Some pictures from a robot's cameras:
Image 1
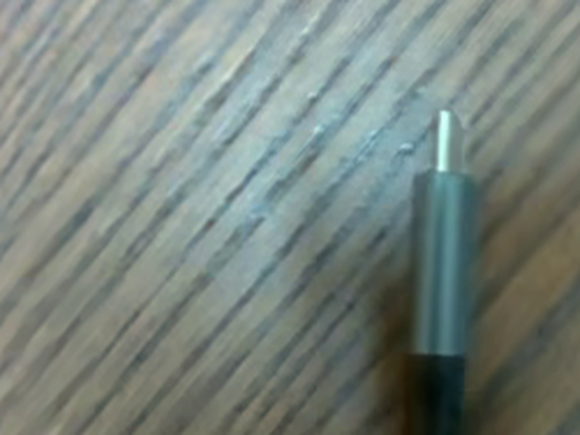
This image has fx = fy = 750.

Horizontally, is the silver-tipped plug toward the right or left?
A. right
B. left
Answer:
A
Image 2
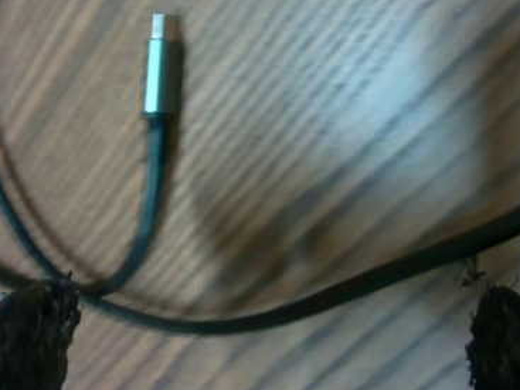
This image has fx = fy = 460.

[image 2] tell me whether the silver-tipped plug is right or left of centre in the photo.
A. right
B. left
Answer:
B
